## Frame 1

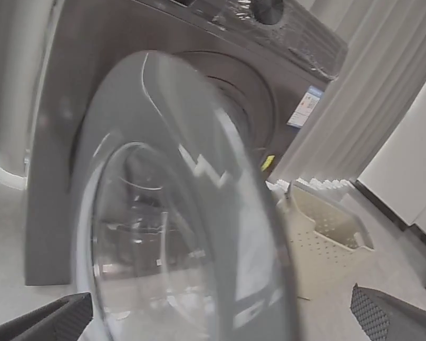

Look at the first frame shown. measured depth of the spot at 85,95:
37.8 cm
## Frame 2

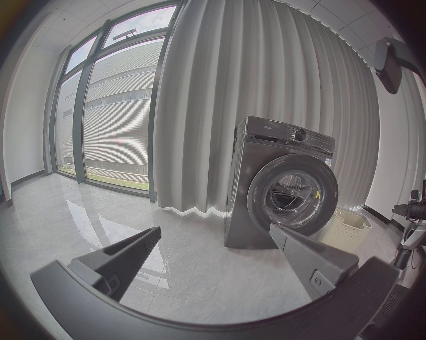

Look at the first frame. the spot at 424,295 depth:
152.1 cm
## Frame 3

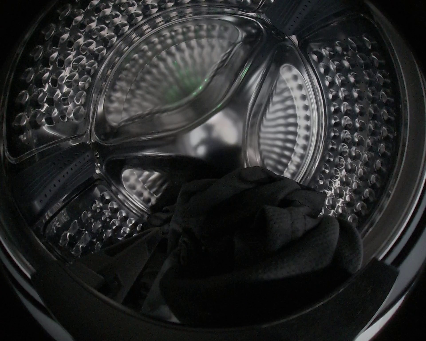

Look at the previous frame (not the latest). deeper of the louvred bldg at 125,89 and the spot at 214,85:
the louvred bldg at 125,89
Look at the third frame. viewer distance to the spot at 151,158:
17.6 cm
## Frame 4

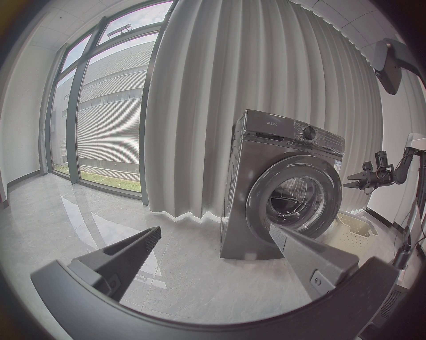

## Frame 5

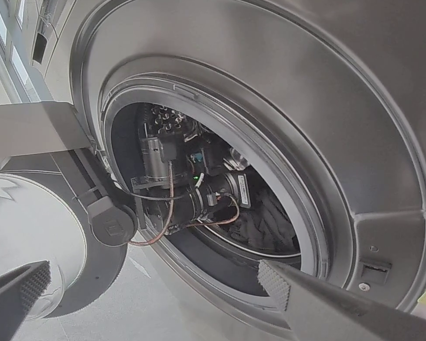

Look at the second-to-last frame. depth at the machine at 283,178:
45.8 cm
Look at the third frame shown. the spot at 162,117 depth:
15.2 cm
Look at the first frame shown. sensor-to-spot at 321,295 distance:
101.9 cm
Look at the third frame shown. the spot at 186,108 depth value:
14.8 cm
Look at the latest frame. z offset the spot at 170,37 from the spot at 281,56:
2.9 cm
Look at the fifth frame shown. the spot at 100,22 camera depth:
14.8 cm
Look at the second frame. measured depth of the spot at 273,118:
90.0 cm
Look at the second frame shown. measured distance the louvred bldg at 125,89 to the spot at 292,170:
183.1 cm
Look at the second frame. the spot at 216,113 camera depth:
85.1 cm
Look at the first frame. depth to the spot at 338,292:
117.4 cm
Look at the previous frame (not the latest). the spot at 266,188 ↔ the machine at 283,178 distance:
9.8 cm
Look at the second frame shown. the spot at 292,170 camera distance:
54.5 cm
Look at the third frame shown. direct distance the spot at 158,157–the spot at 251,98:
16.8 cm
